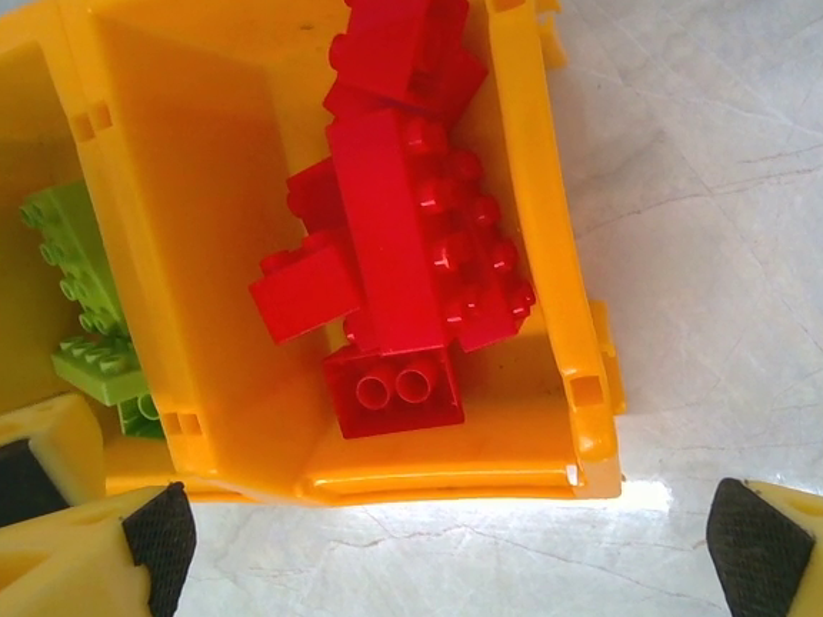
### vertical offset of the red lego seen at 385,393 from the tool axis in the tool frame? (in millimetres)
down 50

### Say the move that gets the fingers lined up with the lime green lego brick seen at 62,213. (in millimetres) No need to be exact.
left 148 and up 8

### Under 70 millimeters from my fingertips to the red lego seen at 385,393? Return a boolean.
False

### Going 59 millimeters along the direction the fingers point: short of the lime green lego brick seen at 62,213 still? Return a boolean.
True

